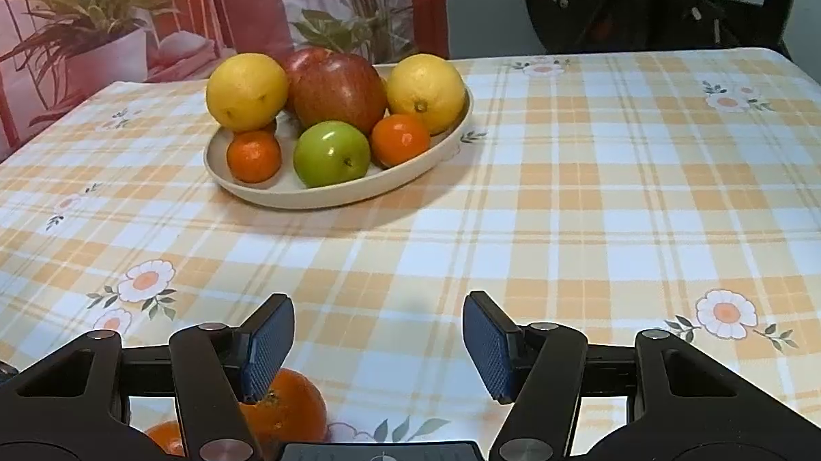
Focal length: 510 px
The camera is 17.4 cm above the work surface.
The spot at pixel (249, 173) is 1.5 cm above the work surface.
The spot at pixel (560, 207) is 0.0 cm above the work surface.
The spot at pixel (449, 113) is 2.6 cm above the work surface.
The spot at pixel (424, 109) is 3.5 cm above the work surface.
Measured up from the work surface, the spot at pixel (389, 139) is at 2.8 cm.
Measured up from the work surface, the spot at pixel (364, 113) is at 4.0 cm.
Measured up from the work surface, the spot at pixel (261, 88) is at 6.5 cm.
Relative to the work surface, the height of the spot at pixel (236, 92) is 6.7 cm.
